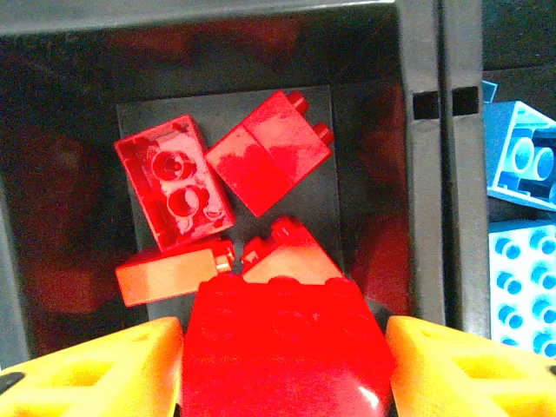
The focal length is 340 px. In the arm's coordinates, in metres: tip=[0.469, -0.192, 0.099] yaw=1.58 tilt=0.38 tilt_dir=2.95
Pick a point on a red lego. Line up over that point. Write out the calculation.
Red lego: pixel (283, 343)
Where the gripper would land: (284, 335)
Error right in the picture ≈ -0.002 m
Error up in the picture ≈ 0.008 m (measured in the arm's xy plane; from this camera angle, the point appears below the landing spot)
Picture right, in the arm's axes = (cos(yaw), sin(yaw)) = (cos(1.58), sin(1.58)) = (-0.009, 1.000)
Picture up, in the arm's axes = (-sin(yaw), cos(yaw)) = (-1.000, -0.009)
Move = error right × picture right + error up × picture up = -0.002 × (-0.009, 1.000) + 0.008 × (-1.000, -0.009) = (-0.008, -0.002) m
New position = tip + move = (0.469, -0.192) + (-0.008, -0.002) = (0.461, -0.194) m
Length of the move = √((-0.008)² + (-0.002)²) = 0.008 m
Lined up before moving (within 0.02 m)? 0.008 < 0.02, so yes
